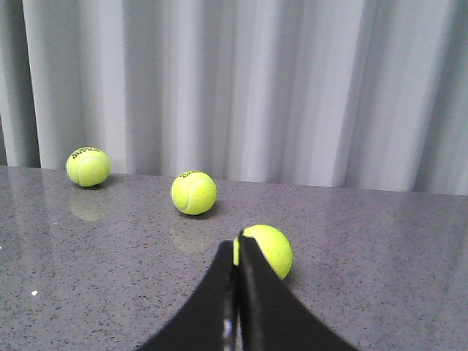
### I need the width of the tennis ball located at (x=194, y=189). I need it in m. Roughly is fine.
My estimate is 0.07 m.

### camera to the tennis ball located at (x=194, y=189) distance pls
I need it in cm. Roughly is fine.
Maybe 51 cm.

